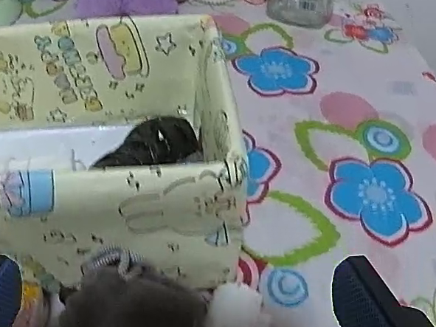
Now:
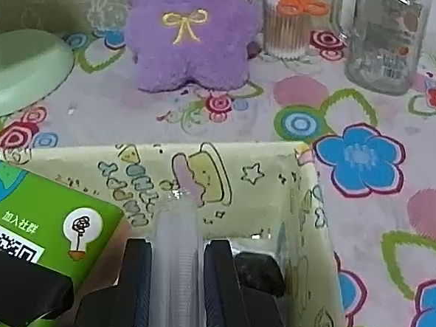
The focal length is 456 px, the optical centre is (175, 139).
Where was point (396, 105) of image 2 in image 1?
[313, 35]
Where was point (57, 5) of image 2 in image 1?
out of view
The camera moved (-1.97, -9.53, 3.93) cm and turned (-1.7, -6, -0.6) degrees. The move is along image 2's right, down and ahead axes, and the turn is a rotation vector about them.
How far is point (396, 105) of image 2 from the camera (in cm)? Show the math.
Match in image 1: (313, 35)
Lens distortion: too large to triangulate
Estimated depth ≈ 42.7 cm
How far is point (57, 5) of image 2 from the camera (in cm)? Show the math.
Match in image 1: out of view, so can't triangulate
Estimated depth ≈ 57.7 cm
